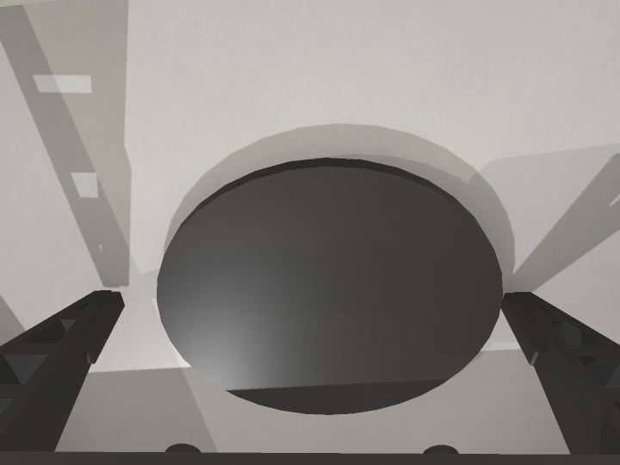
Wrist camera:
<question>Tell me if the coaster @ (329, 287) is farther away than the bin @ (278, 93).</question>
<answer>yes</answer>
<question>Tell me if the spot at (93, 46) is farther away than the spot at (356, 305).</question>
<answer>no</answer>
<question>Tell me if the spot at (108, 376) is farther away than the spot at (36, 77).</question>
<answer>yes</answer>
